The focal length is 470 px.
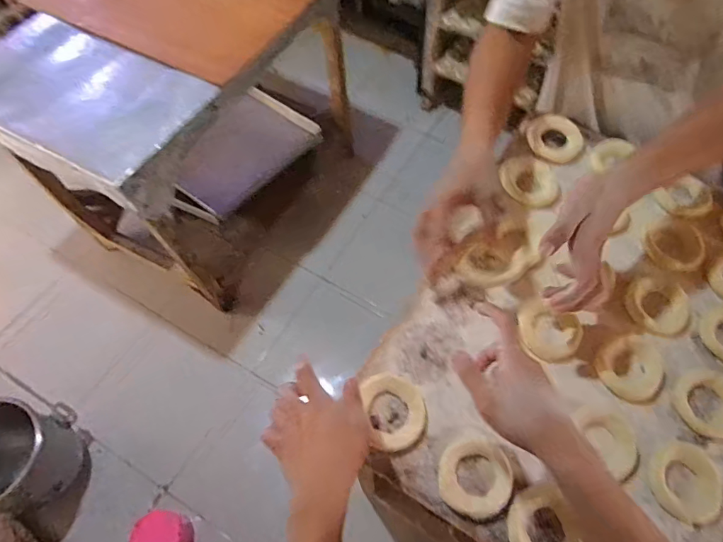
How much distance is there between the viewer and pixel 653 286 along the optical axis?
605 mm

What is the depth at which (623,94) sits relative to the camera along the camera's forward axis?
727mm

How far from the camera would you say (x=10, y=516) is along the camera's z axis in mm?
1318

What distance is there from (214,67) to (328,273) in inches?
31.66

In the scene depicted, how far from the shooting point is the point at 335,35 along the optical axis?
1435 mm

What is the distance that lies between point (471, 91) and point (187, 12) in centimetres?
100.7

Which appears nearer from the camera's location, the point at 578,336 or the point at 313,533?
the point at 313,533

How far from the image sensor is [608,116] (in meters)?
0.764

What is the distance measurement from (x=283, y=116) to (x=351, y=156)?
307 millimetres

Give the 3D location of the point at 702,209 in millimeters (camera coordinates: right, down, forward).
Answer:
(496, -89, 652)

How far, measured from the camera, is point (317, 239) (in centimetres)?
179.1

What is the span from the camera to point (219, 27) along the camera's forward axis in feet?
4.180

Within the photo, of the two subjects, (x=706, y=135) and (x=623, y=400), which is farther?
(x=706, y=135)

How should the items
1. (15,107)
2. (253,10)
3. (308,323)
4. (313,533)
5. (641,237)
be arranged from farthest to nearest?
1. (308,323)
2. (253,10)
3. (15,107)
4. (641,237)
5. (313,533)

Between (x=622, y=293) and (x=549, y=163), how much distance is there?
233 millimetres

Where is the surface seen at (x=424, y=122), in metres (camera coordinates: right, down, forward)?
(0.269, -0.627, 1.976)

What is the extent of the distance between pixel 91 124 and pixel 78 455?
3.097ft

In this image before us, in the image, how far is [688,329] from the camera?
58.3cm

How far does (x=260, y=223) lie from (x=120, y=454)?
84.5 cm

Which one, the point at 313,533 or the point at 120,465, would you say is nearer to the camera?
the point at 313,533

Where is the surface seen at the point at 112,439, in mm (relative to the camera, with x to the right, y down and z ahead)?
(-754, 513, 1491)

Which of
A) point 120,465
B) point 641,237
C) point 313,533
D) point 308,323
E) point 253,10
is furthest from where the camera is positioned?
point 308,323

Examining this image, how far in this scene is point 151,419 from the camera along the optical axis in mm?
1539
